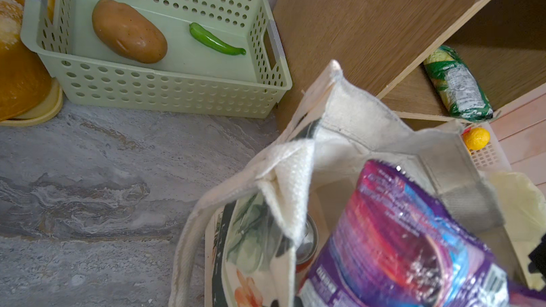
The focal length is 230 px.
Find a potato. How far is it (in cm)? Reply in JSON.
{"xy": [124, 30], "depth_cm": 29.8}
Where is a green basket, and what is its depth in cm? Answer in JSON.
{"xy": [203, 80], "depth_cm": 28.9}
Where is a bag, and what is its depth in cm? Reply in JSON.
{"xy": [262, 190], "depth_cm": 8.3}
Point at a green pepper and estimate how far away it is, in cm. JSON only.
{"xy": [201, 34], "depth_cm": 38.9}
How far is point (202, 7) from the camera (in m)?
0.401
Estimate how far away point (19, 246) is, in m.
0.217
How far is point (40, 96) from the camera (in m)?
0.255
